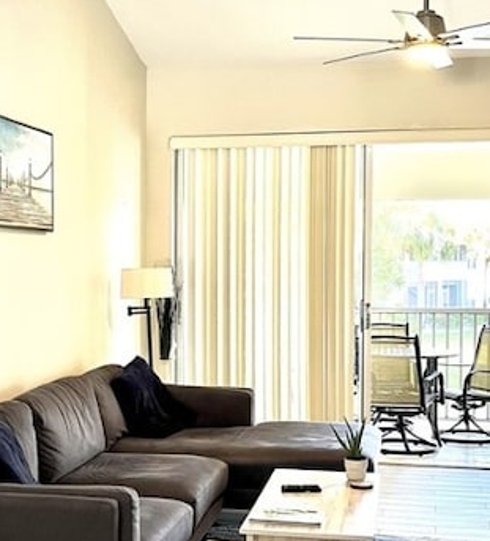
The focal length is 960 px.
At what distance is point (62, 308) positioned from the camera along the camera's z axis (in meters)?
5.42

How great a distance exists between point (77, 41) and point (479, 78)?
9.10 feet

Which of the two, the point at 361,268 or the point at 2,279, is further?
the point at 361,268

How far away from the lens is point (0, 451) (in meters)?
3.56

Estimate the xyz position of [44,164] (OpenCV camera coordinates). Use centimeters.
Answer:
(-108, -57, 510)

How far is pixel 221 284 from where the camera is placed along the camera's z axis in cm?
709

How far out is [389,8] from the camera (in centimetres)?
596

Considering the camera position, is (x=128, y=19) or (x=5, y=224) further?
(x=128, y=19)

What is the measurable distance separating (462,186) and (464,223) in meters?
0.40

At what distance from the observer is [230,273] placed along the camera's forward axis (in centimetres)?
706

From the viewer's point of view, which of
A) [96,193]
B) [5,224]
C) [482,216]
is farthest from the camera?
[482,216]

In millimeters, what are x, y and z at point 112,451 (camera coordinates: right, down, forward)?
(-692, 938, 5051)

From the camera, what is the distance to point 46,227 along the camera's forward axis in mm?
5118

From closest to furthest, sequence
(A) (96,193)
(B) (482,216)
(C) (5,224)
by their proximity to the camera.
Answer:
(C) (5,224), (A) (96,193), (B) (482,216)

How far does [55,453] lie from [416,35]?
8.35ft

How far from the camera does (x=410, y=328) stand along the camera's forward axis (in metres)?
9.11

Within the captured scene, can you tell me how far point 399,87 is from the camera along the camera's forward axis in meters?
6.66

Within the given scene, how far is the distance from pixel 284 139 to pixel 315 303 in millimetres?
1190

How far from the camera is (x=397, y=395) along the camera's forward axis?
7.38 meters

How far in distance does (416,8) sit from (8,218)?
9.78 ft

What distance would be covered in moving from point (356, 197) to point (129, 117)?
1.70 meters

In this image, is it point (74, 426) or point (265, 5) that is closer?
point (74, 426)

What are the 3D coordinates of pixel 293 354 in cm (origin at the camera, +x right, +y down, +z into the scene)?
(35, 59, 702)
